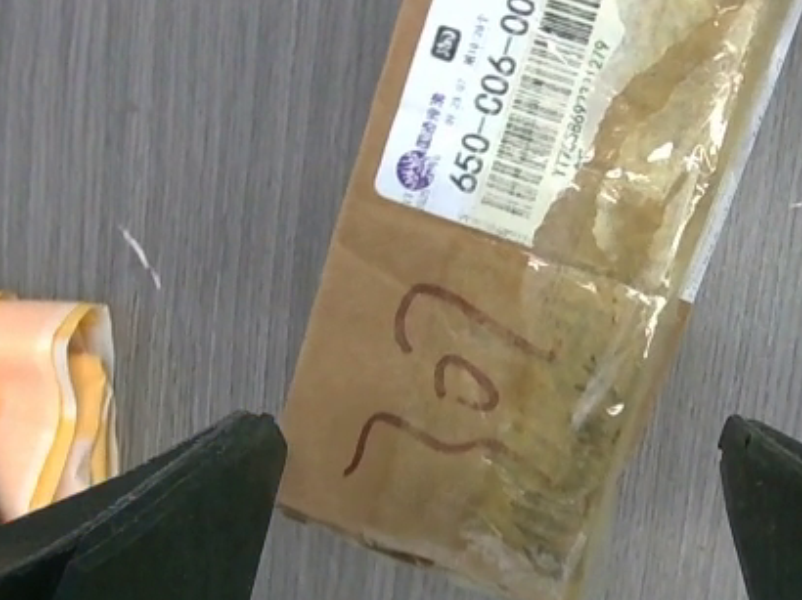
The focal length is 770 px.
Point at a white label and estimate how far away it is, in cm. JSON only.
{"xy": [521, 32], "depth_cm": 15.6}
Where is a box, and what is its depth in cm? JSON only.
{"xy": [599, 18], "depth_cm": 15.3}
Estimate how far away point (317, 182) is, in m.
0.237
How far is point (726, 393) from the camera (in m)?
0.228
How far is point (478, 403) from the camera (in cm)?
16.4
